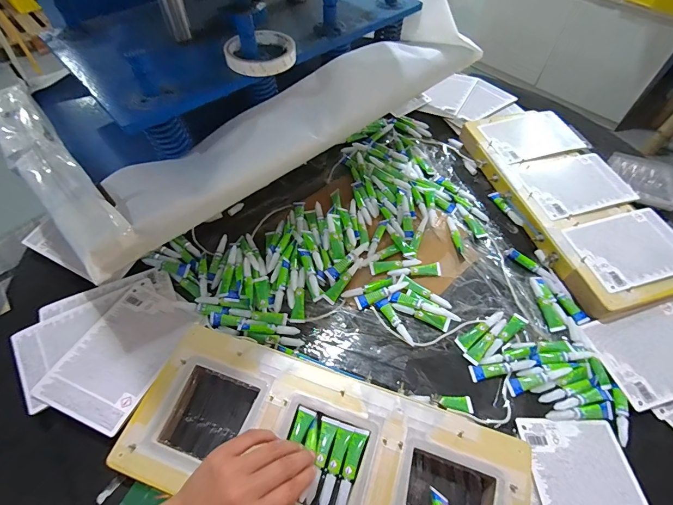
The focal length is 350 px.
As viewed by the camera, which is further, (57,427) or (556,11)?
(556,11)

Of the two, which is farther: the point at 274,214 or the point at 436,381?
the point at 274,214

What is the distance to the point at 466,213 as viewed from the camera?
59.8 centimetres

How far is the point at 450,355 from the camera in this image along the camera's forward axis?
469mm

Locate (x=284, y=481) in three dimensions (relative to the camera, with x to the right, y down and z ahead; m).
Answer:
(-0.045, 0.198, 0.300)

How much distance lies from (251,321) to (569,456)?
0.417m

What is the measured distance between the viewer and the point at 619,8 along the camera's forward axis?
5.522 feet

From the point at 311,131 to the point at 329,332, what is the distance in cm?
28.0

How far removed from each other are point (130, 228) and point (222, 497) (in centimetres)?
28.0

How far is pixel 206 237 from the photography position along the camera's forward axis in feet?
1.871

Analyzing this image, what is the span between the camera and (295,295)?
0.502m

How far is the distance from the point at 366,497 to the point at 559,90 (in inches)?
95.05

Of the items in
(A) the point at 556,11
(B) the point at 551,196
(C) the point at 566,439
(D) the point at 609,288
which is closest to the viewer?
(C) the point at 566,439

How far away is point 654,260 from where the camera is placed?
50.6 centimetres

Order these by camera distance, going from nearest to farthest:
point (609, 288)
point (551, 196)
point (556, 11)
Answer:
point (609, 288) → point (551, 196) → point (556, 11)

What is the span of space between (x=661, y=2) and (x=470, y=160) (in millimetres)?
1780

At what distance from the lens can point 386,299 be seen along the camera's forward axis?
502 millimetres

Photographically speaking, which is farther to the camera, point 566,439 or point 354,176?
point 354,176

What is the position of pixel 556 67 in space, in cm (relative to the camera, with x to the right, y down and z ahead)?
(125.8, -105.6, 197.5)

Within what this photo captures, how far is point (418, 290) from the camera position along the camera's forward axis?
50.8 cm

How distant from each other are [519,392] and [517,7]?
2345 millimetres

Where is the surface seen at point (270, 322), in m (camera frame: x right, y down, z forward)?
(-0.093, 0.099, 0.485)

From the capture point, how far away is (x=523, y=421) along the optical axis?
42.0 cm
